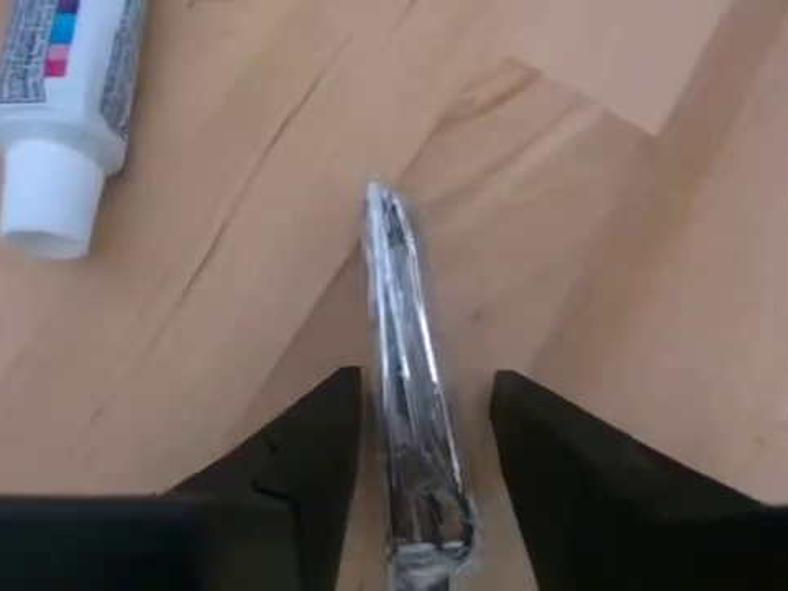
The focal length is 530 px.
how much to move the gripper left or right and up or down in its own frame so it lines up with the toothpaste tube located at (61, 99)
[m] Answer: 0.070 to the left, 0.056 up
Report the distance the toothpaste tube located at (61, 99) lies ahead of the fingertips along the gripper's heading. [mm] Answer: 6
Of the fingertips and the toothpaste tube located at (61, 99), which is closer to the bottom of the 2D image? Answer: the fingertips
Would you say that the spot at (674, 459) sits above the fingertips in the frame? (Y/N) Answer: N
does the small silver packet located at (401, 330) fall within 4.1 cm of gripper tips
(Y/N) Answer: Y
